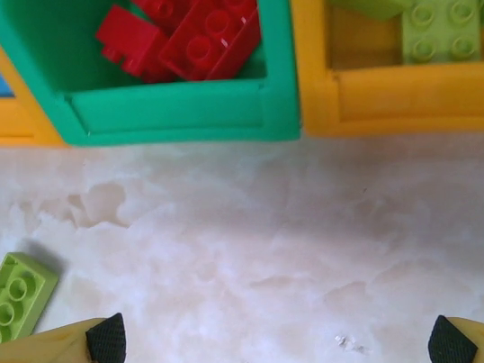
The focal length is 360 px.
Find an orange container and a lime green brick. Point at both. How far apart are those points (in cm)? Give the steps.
Orange container: at (358, 90), depth ≈ 13.8 cm
Lime green brick: at (442, 27), depth ≈ 15.3 cm
Difference across the image ≈ 5.2 cm
Depth difference = 15.3 − 13.8 = 1.5 cm
Distance = √(difference across the image² + depth difference²) = √(5.2² + 1.5²) = 5.4 cm
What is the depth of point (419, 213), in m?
0.17
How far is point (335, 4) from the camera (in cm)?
18.2
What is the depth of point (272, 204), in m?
0.19
